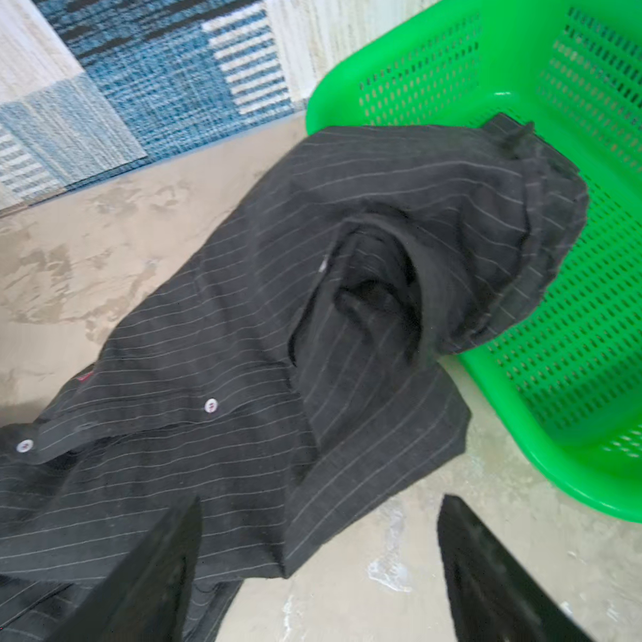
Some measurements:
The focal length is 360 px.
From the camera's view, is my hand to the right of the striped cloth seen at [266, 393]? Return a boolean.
True

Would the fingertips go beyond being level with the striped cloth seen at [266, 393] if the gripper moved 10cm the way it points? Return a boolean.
False

